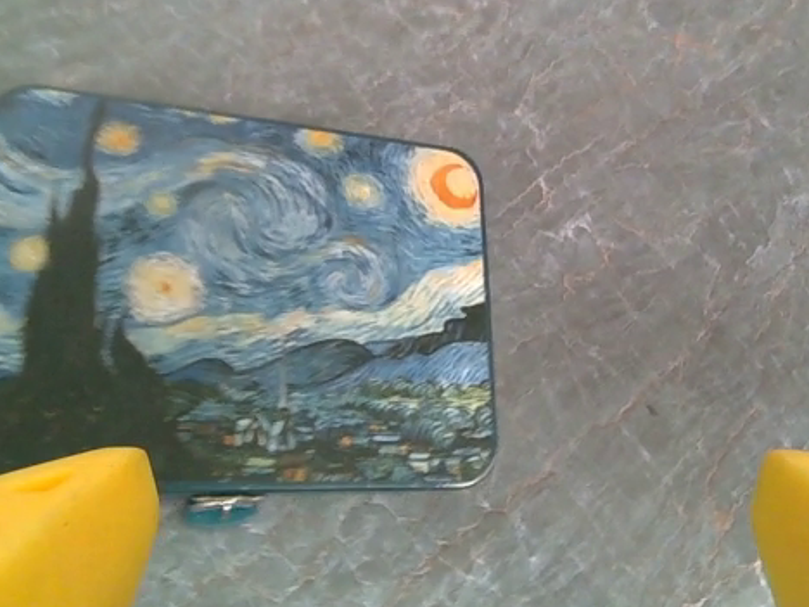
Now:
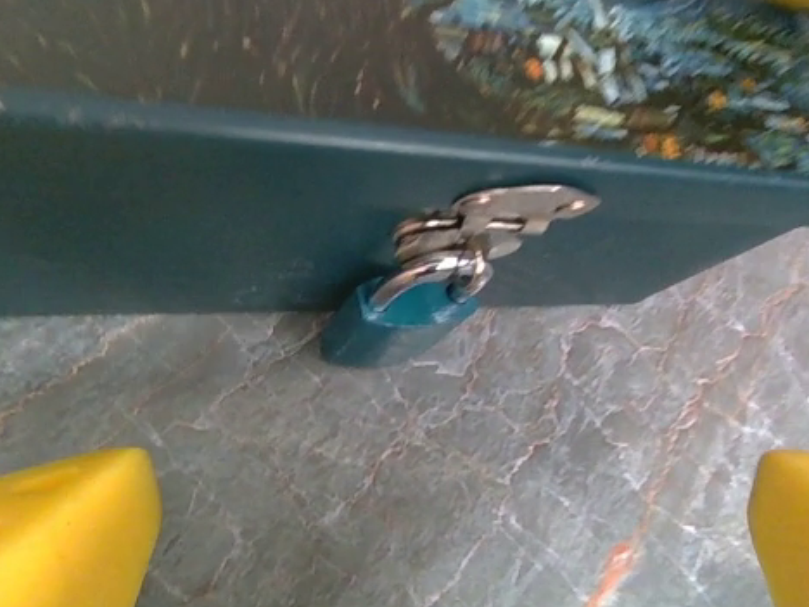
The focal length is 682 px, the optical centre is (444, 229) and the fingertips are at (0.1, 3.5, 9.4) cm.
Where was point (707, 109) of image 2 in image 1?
[338, 447]
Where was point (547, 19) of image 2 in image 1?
[247, 409]
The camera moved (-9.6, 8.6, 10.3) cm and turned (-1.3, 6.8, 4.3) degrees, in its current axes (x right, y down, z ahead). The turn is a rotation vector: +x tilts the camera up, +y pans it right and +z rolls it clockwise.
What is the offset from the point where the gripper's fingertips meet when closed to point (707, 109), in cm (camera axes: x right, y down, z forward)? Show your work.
Same point in image 1: (338, 447)
Lens distortion: small
With the camera's turn undone = (338, 447) rotated by (1.3, -6.8, -4.3) degrees = (271, 446)
Parallax in x = 271 - 707 = -436 px
Pixels from centre = 271 - 444 = -173 px
Depth = (focal length · move right - pixels from centre · move ahead) / parallax = (682 · (-9.6) - (-173) · 10.3) / (-436) = (-6547.2 - (-1781.9)) / (-436) = -4765.3 / (-436) = 10.9 cm
Right of the camera = (x - centre x) · depth / focal length = (707 - 444) · 10.9 / 682 = 4.2 cm
Down from the camera = (y - centre y) · depth / focal length = (109 - 229) · 10.9 / 682 = -1.9 cm
From the fingertips = (right, down, depth) - fingertips = (4.2, -1.9, 10.9) - (0.1, 3.5, 9.4) = (4.1, -5.4, 1.5) cm
Would the fingertips close on that exact spot? no
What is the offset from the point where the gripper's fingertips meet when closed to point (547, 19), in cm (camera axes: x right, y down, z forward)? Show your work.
Same point in image 1: (247, 409)
Lens distortion: small
With the camera's turn undone = (247, 409) rotated by (1.3, -6.8, -4.3) degrees = (172, 417)
Parallax in y = 417 - 19 = 398 px
Pixels from centre = 417 - 229 = 188 px
Depth = (focal length · move down - pixels from centre · move ahead) / parallax = (682 · 8.6 - 188 · 10.3) / 398 = (5865.2 - 1936.4) / 398 = 3928.8 / 398 = 9.9 cm
Right of the camera = (x - centre x) · depth / focal length = (547 - 444) · 9.9 / 682 = 1.5 cm
Down from the camera = (y - centre y) · depth / focal length = (19 - 229) · 9.9 / 682 = -3.0 cm
From the fingertips = (right, down, depth) - fingertips = (1.5, -3.0, 9.9) - (0.1, 3.5, 9.4) = (1.4, -6.5, 0.5) cm
Would the fingertips close on that exact spot? no
